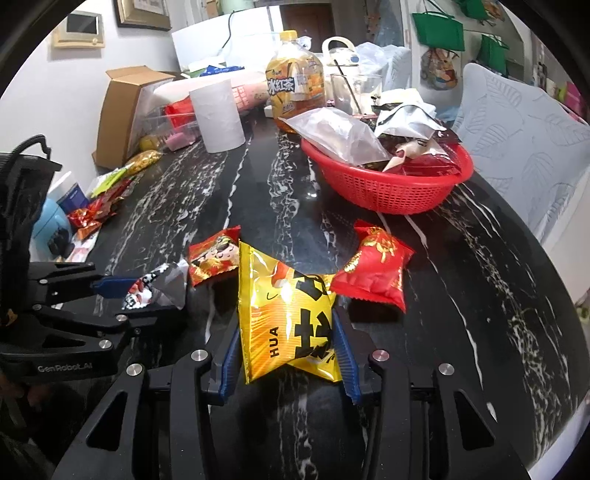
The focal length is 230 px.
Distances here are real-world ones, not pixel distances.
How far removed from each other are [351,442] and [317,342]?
0.067 metres

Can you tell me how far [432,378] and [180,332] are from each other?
0.524ft

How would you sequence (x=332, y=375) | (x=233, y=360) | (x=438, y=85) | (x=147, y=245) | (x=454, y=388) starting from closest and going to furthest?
(x=454, y=388) < (x=233, y=360) < (x=332, y=375) < (x=147, y=245) < (x=438, y=85)

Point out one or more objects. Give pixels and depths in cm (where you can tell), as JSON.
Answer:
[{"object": "glossy yellow packet", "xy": [286, 314], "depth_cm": 9.7}, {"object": "red plastic mesh basket", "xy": [387, 188]}]

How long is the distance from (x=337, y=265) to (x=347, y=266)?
3.8 cm

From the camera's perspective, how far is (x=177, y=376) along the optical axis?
61 mm

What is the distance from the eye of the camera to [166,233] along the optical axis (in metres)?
0.230

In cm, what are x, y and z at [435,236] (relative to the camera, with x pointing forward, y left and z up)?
(17.5, -13.1, 1.4)

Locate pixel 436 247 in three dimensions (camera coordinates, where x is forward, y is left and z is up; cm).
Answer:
(16.6, -12.6, 0.4)

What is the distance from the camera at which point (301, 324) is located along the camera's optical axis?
3.77 inches

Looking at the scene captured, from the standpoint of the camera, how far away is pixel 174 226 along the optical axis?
235 millimetres

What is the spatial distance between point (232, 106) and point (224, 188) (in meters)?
0.172

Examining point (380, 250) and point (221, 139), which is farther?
point (221, 139)

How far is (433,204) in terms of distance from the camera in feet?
0.560

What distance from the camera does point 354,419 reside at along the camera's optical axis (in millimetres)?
98

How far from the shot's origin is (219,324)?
150mm

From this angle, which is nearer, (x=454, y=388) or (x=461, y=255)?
(x=454, y=388)

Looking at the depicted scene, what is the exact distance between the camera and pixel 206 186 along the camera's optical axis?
28.5cm
